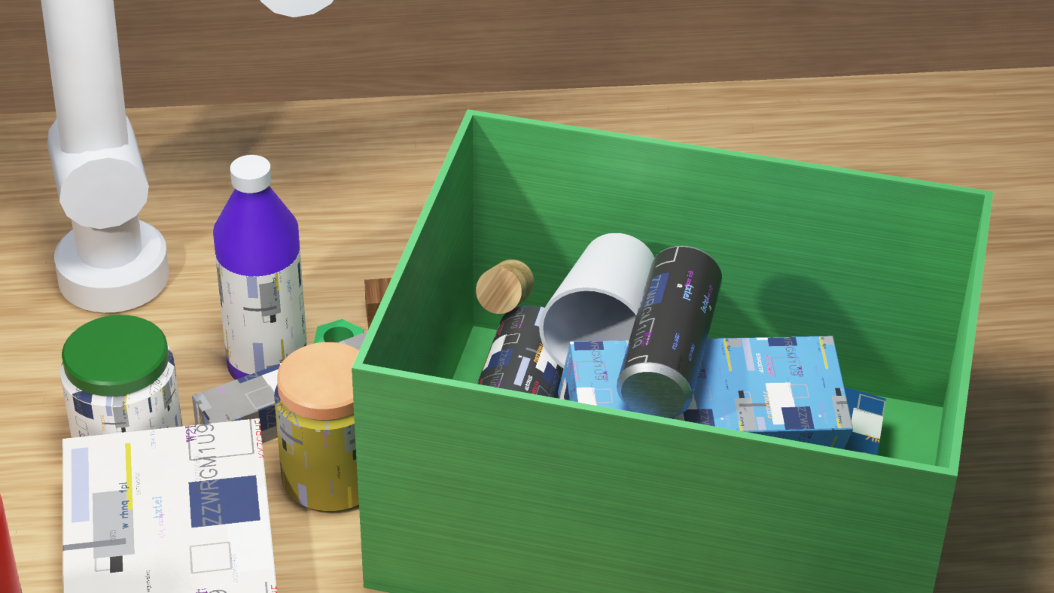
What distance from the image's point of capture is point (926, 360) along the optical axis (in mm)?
1685

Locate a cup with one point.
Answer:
[594,311]

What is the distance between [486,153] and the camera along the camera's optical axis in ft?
5.437

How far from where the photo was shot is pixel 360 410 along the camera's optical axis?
1.445m

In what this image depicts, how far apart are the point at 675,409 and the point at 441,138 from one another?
0.576m

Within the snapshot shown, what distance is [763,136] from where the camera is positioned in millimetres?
1987

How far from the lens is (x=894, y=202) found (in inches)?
62.75

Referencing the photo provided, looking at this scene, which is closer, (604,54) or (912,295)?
(912,295)

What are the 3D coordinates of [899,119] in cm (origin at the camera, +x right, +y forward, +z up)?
(35.0, 201.0, 16.7)

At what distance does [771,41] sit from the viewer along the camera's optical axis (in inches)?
128.53

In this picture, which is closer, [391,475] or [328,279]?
[391,475]

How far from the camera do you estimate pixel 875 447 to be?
63.47 inches

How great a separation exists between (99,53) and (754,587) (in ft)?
2.114

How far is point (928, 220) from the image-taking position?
1597 mm

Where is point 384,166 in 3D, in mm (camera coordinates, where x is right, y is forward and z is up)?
(-130, 1944, 118)

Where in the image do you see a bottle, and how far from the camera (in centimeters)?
[258,272], 164.1 centimeters

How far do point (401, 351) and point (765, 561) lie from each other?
0.300 meters

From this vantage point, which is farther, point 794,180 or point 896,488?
point 794,180

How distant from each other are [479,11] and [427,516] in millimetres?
1911
